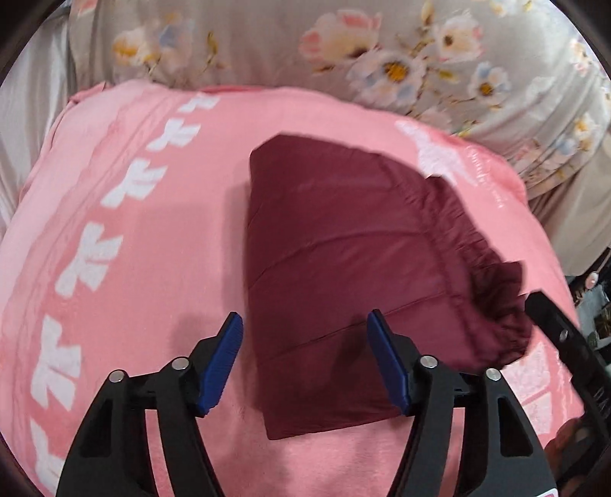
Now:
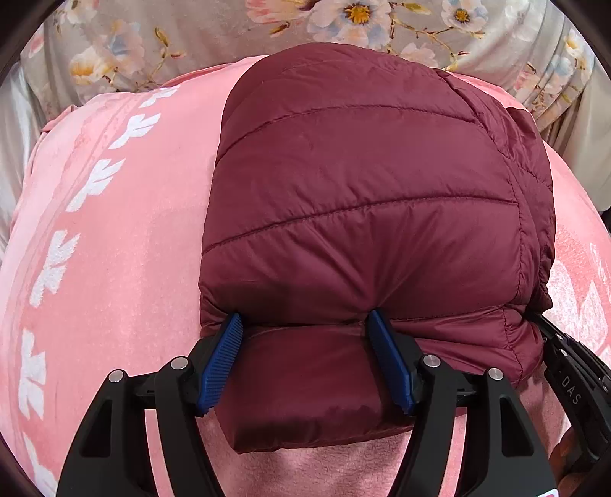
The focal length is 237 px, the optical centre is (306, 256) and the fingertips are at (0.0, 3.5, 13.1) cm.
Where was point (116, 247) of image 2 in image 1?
[159, 256]
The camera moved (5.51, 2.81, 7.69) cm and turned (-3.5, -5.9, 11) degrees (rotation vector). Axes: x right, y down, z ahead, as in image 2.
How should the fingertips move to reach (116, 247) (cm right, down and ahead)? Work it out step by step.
In image 1: (159, 256)
Lens distortion: too large to triangulate
Estimated depth ≈ 17.4 cm
Right of the camera ≈ -18.5 cm
Down from the camera ≈ -0.8 cm
Offset = (right, down, depth) - fingertips = (-18.5, -0.8, 17.4) - (0.0, 3.5, 13.1) = (-18.5, -4.3, 4.3) cm
If I closed now, would that point be between the fingertips? no
